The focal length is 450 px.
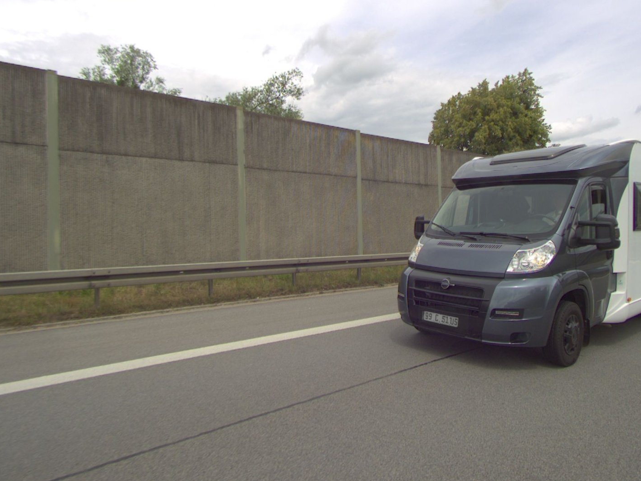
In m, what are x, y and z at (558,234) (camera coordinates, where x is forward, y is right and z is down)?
(4.88, 2.62, -0.06)

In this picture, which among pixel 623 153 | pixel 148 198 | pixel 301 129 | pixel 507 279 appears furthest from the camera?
pixel 301 129

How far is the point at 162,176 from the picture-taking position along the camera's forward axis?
32.7ft

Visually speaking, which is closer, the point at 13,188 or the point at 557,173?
the point at 557,173

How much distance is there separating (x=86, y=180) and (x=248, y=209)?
11.9 ft

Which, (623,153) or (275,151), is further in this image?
(275,151)

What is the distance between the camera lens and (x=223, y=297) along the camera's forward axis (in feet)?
28.8

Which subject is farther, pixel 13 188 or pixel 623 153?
pixel 13 188

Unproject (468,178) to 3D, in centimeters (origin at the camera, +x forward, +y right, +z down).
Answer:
(653, 218, -88)

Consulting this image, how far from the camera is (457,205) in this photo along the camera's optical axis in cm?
626

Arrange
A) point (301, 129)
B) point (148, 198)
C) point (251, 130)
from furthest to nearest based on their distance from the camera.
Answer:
point (301, 129) > point (251, 130) > point (148, 198)

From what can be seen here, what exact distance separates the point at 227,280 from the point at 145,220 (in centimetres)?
214

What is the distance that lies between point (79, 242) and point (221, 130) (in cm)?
394

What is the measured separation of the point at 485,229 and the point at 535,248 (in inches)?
31.6

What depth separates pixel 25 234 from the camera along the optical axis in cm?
841

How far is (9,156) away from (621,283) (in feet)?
32.8

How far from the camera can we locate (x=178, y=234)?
10177 millimetres

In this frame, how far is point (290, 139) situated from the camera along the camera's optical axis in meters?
12.0

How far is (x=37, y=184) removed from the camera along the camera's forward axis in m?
8.51

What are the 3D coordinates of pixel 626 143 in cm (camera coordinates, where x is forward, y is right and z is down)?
(551, 386, -117)

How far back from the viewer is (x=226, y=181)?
10.9 meters

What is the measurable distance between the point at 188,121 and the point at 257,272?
3879 mm

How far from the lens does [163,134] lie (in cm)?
996
